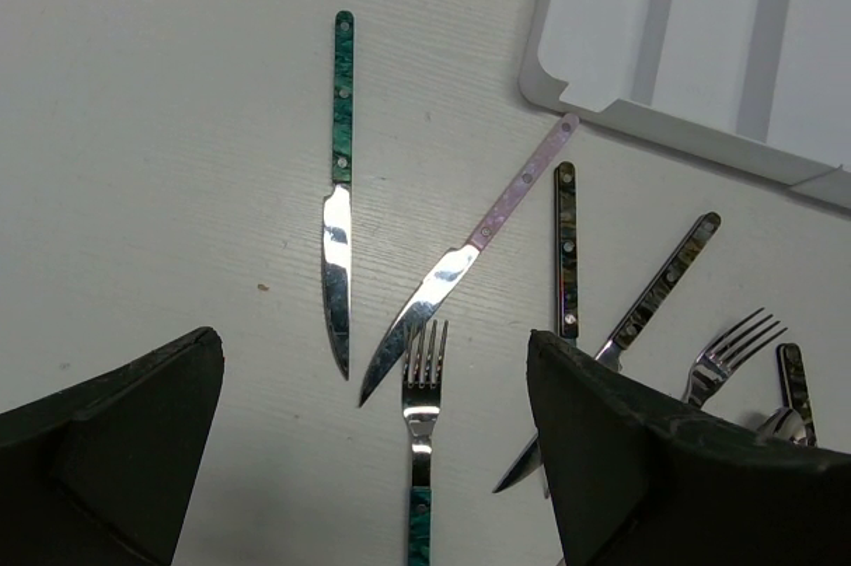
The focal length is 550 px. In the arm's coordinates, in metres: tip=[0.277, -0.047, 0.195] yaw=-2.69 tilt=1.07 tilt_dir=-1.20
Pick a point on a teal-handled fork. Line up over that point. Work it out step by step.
Teal-handled fork: at (421, 485)
Where the gripper would land: (337, 360)
Offset right in the image ~ 0.051 m
Offset up in the image ~ -0.072 m
Image right, in the arm's axes = (cos(yaw), sin(yaw)) = (cos(-2.69), sin(-2.69)) = (-0.900, -0.436)
Image up, in the arm's axes = (-sin(yaw), cos(yaw)) = (0.436, -0.900)
Move = offset right * image right + offset up * image up = 0.051 * (-0.900, -0.436) + (-0.072) * (0.436, -0.900) = (-0.077, 0.043) m
Goal = tip + move = (0.277, -0.047) + (-0.077, 0.043) = (0.200, -0.004) m
Distance to move = sqrt((-0.077)**2 + 0.043**2) = 0.088 m
Lined up to begin with (within 0.02 m)? 0.088 >= 0.02, so no
